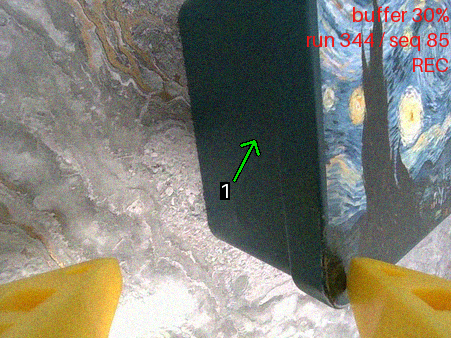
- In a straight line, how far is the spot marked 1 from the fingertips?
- around 4.6 cm
